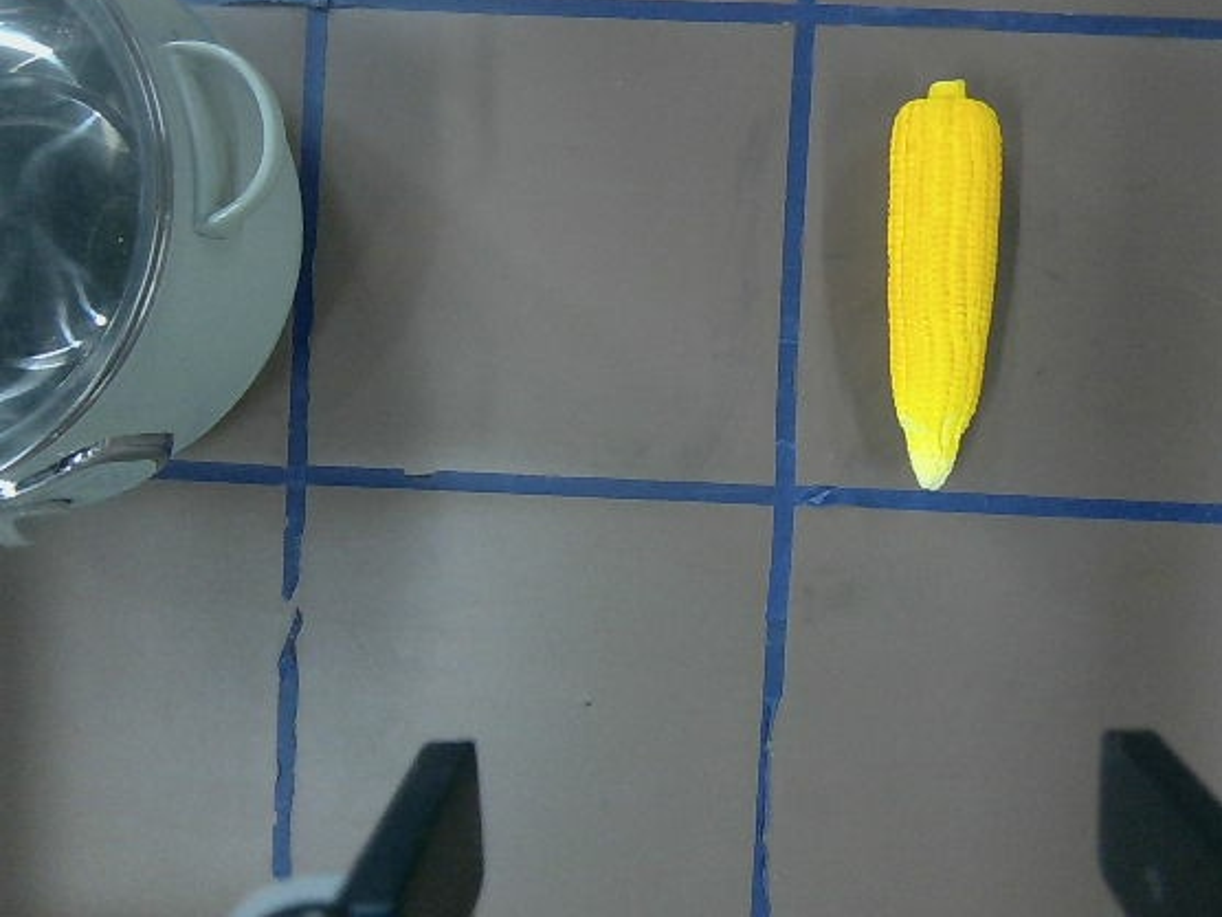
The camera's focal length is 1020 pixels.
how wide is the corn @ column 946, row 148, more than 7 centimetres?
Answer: no
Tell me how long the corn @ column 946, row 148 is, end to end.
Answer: approx. 18.9 centimetres
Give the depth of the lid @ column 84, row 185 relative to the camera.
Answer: approx. 47.4 centimetres
